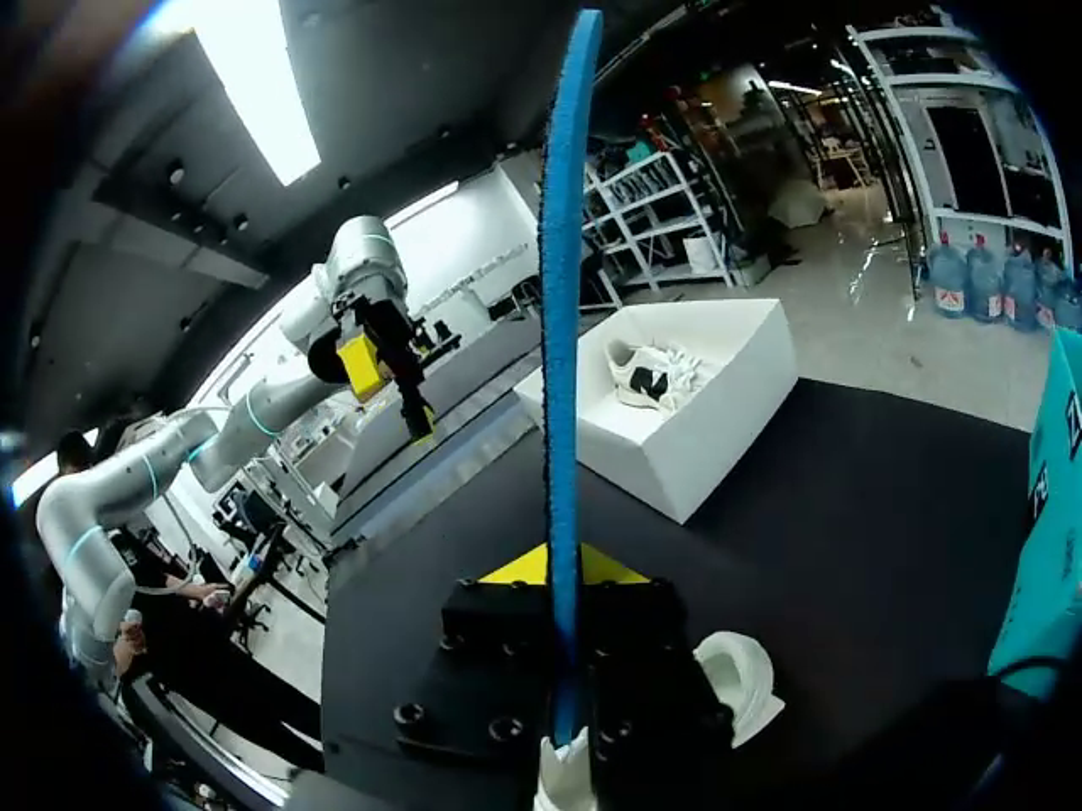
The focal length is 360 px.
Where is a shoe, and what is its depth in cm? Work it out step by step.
Pixel: (655, 379)
Opposite edges: (649, 406), (655, 347)
Apparent size = √((655 - 649)² + (406 - 347)²) = 59 px
Real size ≈ 10.2 cm
Distance = focal length · real size / apparent size = 360 · 10.2 / 59 = 62.2 cm
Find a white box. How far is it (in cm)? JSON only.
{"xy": [670, 460], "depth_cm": 35.5}
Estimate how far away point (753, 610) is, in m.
0.265
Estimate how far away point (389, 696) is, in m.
0.345
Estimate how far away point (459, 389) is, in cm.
151.7
